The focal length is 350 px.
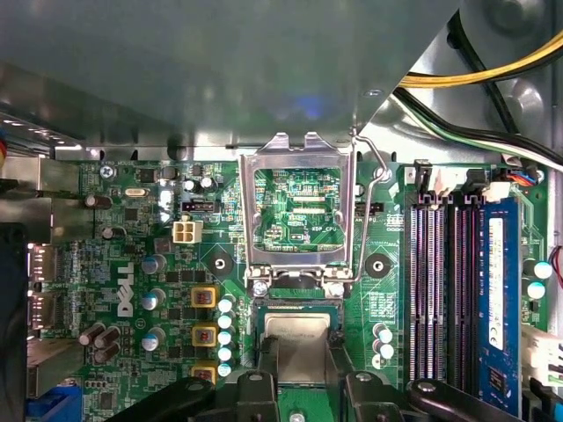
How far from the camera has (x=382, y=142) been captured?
17.5 centimetres

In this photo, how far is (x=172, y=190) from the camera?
169 mm

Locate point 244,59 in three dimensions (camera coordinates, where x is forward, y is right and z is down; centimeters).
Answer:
(8.0, -0.8, -3.6)

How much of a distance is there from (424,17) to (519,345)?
0.127 metres

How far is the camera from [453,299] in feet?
0.521

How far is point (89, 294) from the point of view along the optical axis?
0.554 feet

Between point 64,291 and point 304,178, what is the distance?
130 millimetres

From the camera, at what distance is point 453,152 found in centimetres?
17.1

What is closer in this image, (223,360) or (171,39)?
(171,39)

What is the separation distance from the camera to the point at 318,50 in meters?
0.076

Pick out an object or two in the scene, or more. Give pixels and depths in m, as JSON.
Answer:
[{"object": "cpu", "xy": [300, 328], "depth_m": 0.161}, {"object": "green circuit board", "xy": [291, 201], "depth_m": 0.167}, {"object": "socket lever", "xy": [369, 193], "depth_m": 0.153}]

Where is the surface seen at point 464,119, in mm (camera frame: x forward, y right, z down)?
(174, 93, -49)

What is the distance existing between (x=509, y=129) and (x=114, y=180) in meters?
0.195

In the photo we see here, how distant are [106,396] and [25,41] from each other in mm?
159

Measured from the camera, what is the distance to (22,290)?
116 mm

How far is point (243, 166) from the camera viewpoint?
0.480 ft

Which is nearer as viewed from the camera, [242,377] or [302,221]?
[242,377]

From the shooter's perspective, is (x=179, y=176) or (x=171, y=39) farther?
(x=179, y=176)
